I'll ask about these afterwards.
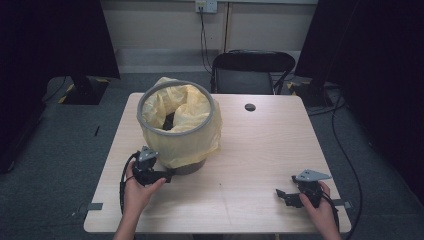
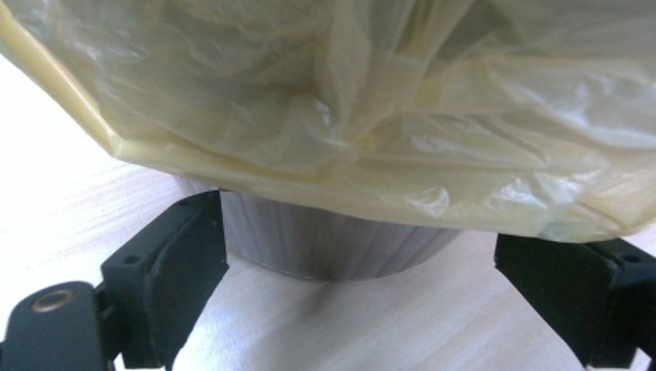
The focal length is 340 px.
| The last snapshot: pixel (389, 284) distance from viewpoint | 15.4 centimeters. |
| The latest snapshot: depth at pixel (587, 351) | 6.8 centimeters. |
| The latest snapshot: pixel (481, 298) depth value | 15.5 centimeters. |
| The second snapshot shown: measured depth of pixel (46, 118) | 18.7 centimeters. |
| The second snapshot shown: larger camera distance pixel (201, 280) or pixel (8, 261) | Pixel (8, 261). |
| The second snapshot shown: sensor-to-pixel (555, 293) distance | 7.5 centimeters. |
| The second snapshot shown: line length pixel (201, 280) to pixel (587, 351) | 8.6 centimeters. |
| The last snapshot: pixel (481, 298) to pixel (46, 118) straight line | 24.9 centimeters. |
